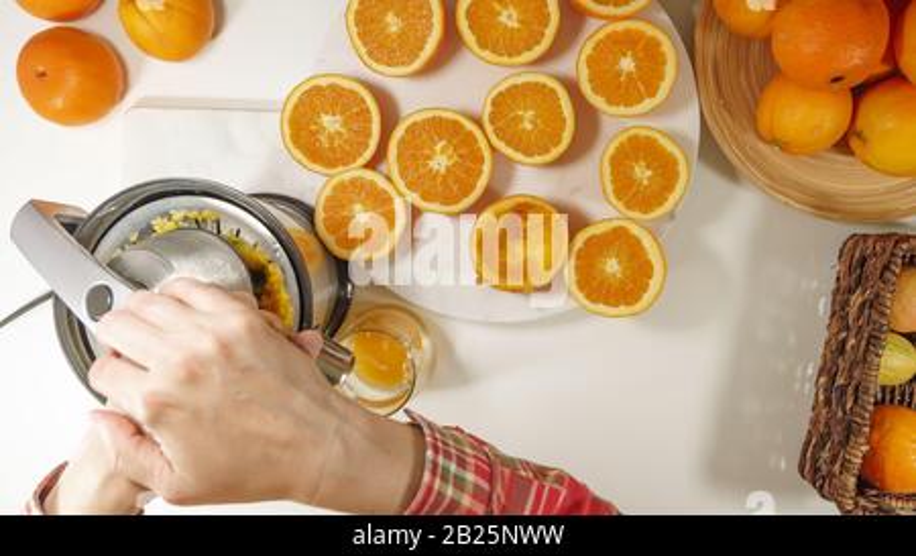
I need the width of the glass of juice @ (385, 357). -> About 7.3 centimeters, judging by the image.
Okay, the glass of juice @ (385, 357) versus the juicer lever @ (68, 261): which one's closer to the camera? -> The juicer lever.
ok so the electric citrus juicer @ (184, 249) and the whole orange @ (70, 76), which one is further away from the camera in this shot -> Farther: the whole orange
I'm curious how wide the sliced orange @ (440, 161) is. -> Looks like 7.6 centimeters.
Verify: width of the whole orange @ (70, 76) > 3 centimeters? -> Yep.
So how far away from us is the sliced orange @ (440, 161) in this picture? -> Somewhere near 95.8 centimeters.
